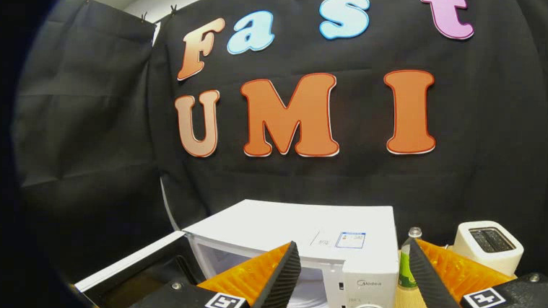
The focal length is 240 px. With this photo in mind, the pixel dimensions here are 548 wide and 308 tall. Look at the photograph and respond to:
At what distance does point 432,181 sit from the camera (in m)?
0.563

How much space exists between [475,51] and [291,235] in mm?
811

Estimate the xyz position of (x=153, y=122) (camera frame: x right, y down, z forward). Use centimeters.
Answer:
(-59.2, -14.9, 99.3)

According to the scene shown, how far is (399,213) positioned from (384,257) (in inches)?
16.84

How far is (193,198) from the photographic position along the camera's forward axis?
39.88 inches

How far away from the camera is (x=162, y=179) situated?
3.340 ft

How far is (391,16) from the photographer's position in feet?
1.869

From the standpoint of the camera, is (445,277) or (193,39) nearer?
(445,277)

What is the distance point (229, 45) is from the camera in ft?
2.805

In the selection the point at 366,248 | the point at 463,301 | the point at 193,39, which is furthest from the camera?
the point at 193,39

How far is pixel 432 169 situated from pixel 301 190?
42.7 cm

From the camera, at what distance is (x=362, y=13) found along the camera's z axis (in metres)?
0.611

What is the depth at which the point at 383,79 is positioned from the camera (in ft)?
1.984

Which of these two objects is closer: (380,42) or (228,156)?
(380,42)

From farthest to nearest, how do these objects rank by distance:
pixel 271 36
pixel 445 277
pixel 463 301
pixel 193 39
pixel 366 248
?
1. pixel 193 39
2. pixel 271 36
3. pixel 366 248
4. pixel 445 277
5. pixel 463 301

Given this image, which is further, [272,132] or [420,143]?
[272,132]

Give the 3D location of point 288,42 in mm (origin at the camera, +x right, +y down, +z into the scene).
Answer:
(25, -447, 739)

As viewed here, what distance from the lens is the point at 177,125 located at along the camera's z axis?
38.76 inches

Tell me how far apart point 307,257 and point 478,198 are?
605mm

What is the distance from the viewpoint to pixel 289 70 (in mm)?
739

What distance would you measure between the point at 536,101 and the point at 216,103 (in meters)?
1.189

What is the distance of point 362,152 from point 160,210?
99.1cm

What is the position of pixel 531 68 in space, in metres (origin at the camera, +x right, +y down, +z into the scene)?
(0.830, -0.339, 0.350)
